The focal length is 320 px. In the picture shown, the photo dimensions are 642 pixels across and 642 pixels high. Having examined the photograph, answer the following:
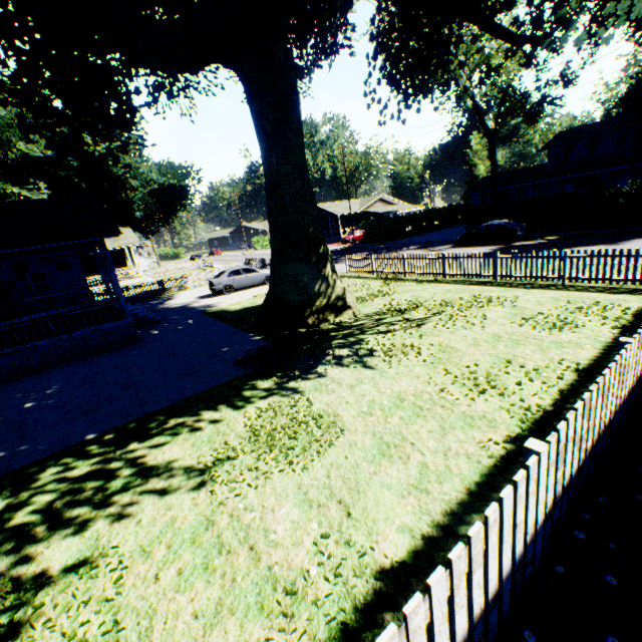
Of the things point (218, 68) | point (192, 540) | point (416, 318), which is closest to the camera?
point (192, 540)

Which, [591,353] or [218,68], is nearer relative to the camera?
[591,353]

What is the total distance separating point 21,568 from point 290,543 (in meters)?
3.58

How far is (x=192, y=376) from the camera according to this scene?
937 cm

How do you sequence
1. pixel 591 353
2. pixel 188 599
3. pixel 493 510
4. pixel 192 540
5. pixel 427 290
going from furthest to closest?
pixel 427 290 → pixel 591 353 → pixel 192 540 → pixel 188 599 → pixel 493 510

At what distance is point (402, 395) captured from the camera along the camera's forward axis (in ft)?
21.9

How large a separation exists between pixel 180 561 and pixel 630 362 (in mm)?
6515

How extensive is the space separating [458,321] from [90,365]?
13.1 meters

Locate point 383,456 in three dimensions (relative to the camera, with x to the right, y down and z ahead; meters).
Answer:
(0.99, 2.16, 5.09)

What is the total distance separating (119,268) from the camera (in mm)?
43125

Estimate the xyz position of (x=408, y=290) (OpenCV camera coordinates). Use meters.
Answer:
(4.16, -1.45, 15.21)

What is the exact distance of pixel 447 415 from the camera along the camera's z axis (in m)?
5.83

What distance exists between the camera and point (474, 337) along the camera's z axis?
29.2 ft

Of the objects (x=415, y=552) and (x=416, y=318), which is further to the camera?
(x=416, y=318)

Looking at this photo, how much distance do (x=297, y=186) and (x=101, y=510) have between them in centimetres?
1012

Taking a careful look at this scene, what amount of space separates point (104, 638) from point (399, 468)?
12.6 feet

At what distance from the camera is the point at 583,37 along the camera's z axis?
9.68 m

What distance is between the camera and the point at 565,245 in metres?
20.0

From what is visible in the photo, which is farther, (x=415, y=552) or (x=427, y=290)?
(x=427, y=290)

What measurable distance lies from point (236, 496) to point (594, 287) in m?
13.4

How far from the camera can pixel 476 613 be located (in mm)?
2436

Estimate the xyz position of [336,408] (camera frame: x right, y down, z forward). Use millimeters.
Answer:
(320, 1806, 6605)

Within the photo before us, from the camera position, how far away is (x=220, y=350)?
11.2m
